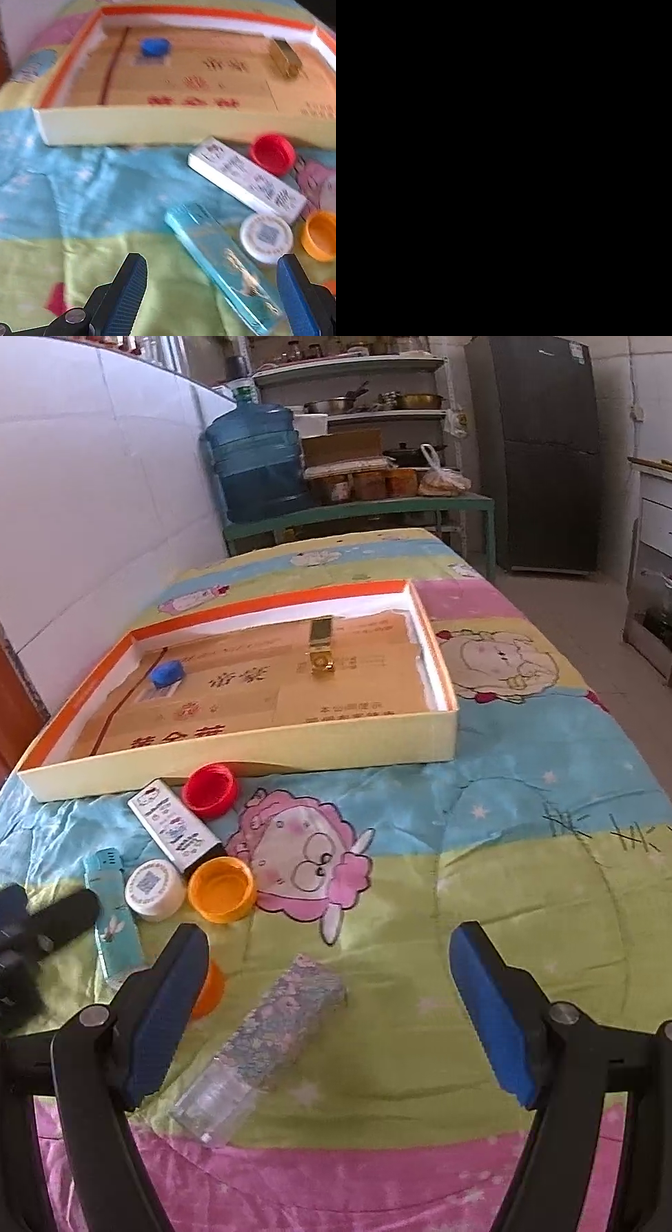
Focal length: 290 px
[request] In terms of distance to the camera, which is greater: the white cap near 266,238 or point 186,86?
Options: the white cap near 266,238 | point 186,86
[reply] point 186,86
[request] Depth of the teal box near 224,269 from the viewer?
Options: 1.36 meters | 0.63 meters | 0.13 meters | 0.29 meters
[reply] 0.13 meters
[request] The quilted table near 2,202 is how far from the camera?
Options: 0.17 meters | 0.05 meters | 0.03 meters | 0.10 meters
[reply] 0.17 meters
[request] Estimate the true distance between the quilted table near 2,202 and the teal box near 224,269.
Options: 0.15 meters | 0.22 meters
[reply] 0.15 meters
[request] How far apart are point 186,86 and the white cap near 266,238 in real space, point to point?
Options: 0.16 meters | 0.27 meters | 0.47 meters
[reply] 0.16 meters
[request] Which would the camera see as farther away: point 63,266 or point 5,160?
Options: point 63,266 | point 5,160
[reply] point 5,160
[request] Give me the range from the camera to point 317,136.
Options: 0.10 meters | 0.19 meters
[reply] 0.19 meters
